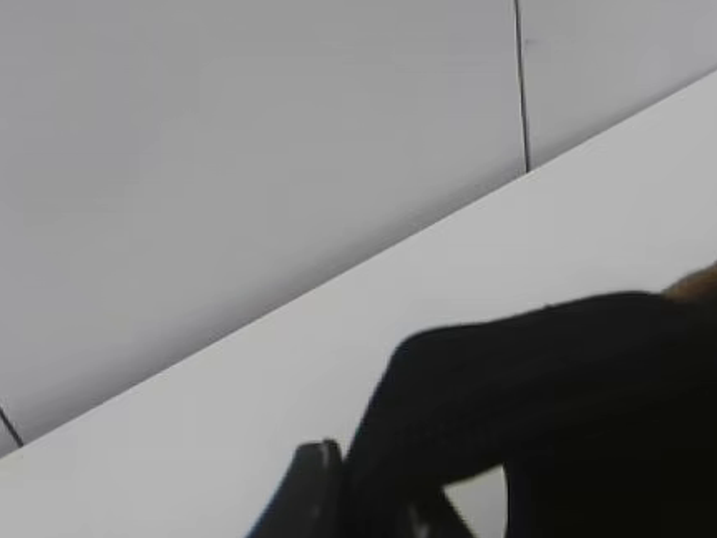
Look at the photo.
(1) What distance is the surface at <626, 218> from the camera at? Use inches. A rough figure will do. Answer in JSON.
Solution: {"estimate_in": 22}
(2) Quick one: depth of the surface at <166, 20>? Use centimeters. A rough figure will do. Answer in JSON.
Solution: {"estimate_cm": 45}
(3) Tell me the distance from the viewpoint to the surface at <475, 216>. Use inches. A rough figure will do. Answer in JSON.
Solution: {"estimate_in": 23}
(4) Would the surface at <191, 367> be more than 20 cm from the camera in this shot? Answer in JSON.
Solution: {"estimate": true}
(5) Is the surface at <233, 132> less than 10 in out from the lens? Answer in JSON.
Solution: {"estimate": false}
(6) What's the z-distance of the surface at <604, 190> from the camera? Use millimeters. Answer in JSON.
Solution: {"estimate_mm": 581}
